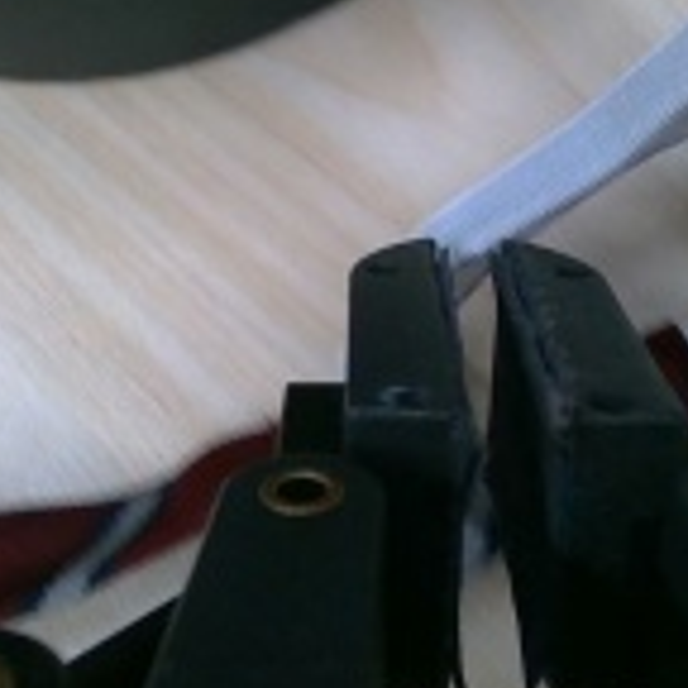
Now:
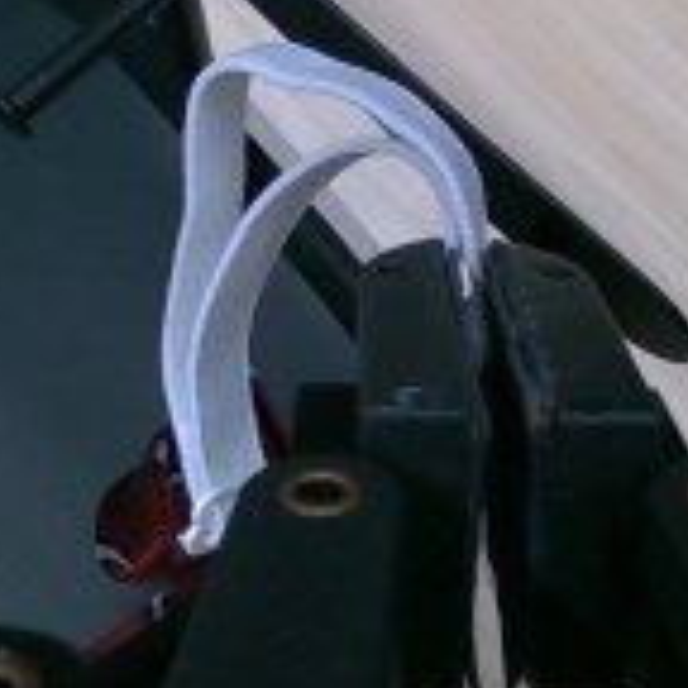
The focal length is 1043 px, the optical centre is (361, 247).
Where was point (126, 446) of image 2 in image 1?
out of view
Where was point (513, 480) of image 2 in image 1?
on the gripper
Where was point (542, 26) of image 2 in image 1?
out of view
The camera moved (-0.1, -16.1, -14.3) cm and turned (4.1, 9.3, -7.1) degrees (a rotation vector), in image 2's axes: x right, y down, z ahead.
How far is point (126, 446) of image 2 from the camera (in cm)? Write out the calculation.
Match in image 1: out of view, so can't triangulate
Estimated depth ≈ 30.8 cm
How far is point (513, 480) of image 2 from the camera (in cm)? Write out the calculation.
Match in image 1: it moves with the camera, so can't triangulate
Estimated depth ≈ 8.1 cm
